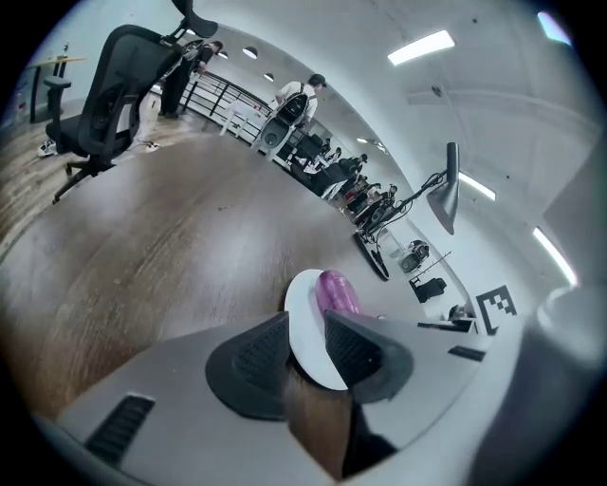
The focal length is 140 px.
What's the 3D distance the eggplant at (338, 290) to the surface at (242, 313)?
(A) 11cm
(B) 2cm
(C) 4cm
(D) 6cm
A
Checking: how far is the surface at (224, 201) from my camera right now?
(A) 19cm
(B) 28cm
A
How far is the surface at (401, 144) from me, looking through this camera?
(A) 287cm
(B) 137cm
A
